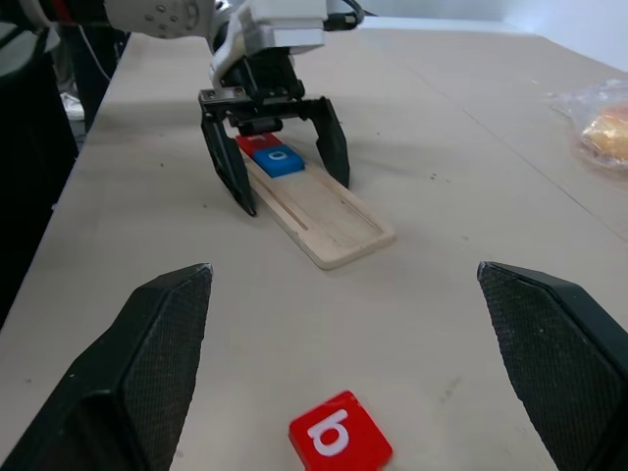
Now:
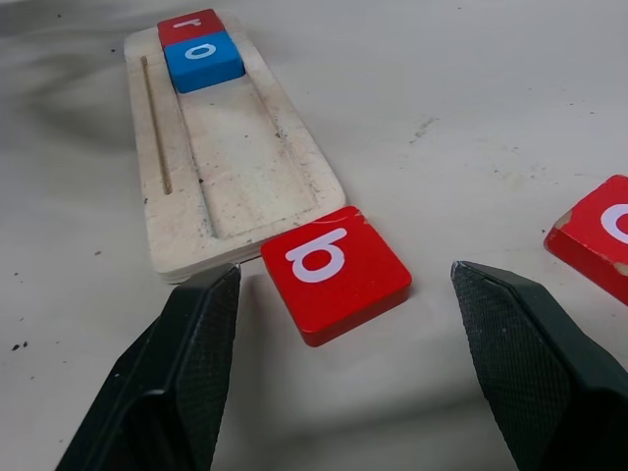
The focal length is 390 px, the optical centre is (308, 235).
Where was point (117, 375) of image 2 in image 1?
on the gripper
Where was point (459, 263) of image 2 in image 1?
on the gripper
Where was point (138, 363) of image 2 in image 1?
on the gripper
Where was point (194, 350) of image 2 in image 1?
on the gripper
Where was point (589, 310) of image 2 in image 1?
out of view
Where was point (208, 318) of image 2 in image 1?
on the gripper
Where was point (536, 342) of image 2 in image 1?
on the gripper
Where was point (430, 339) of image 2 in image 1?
out of view
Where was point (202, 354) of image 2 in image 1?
on the gripper
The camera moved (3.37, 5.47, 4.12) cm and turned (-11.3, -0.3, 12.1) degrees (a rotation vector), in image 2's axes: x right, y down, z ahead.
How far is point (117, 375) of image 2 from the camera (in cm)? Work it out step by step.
Match in image 1: it moves with the camera, so can't triangulate
Depth by eye ~ 6.1 cm
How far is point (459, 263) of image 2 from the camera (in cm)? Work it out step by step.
Match in image 1: it moves with the camera, so can't triangulate
Depth by eye ~ 9.6 cm
